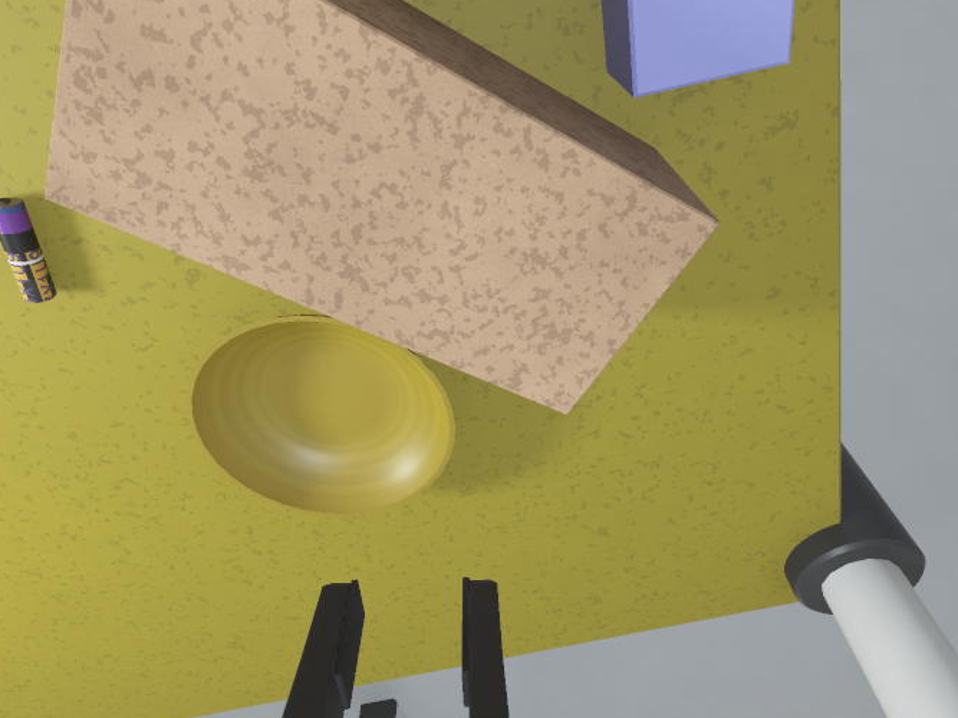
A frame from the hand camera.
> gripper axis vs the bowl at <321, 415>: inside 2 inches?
No
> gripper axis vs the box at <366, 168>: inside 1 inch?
No
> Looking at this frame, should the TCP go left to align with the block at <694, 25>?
No
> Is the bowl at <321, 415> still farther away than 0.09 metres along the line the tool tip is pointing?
Yes
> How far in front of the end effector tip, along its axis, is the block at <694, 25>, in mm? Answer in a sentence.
Depth-wise, along the approach, the block at <694, 25> lies in front of the fingers by 140 millimetres.
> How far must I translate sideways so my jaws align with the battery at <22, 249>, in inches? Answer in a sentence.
The sideways correction needed to align the end effector with the battery at <22, 249> is 7.9 inches left.
